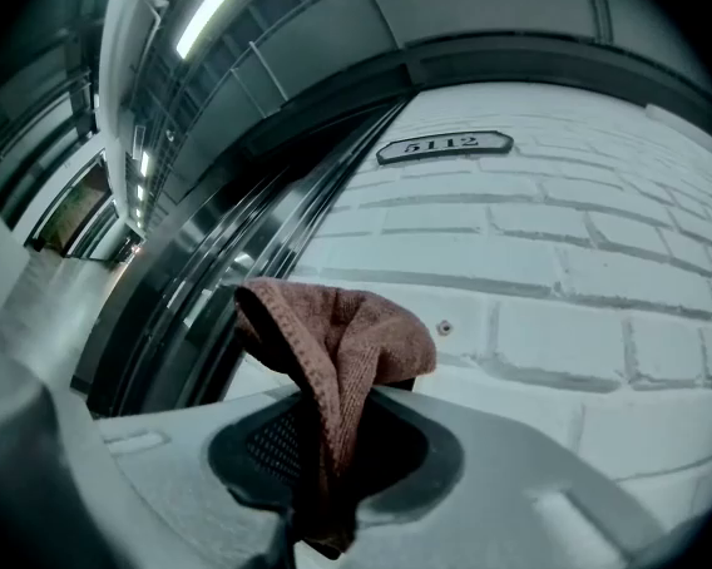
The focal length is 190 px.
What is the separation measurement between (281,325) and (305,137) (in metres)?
1.470

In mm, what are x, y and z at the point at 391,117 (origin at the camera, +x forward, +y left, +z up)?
(568, -143, 620)

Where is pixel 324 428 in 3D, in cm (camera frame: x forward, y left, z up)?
(6.9, 1.3, -6.2)

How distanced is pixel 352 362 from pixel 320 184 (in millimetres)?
315

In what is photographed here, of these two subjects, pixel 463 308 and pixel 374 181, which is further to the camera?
pixel 374 181

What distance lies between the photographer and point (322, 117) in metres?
1.530

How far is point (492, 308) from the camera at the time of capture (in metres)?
0.132

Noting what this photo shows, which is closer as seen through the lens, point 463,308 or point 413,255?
point 463,308

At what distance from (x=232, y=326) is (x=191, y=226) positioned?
211.5 centimetres

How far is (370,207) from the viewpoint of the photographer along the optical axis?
0.894 feet

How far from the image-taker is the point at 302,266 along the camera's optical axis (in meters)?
0.250

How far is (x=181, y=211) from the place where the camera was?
1510 mm

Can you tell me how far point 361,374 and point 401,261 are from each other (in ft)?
0.439

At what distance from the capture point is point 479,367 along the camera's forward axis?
0.114 metres

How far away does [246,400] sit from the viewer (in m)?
0.071

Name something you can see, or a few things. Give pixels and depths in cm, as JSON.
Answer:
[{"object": "cloth", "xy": [332, 331], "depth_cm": 9.5}, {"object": "number plate", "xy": [445, 147], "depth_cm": 29.4}]

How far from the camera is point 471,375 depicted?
0.371ft

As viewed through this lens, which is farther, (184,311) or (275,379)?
(184,311)
